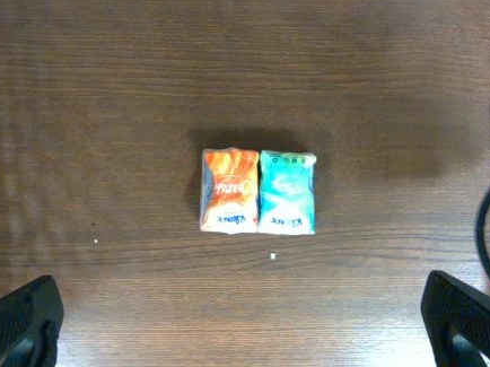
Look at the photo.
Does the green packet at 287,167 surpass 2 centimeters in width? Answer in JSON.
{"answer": true}
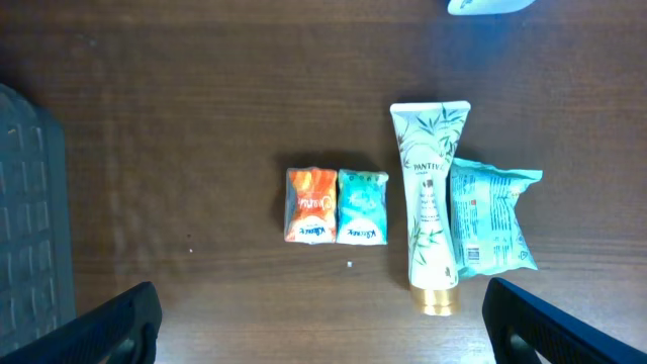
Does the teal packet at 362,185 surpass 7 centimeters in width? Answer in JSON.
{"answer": false}
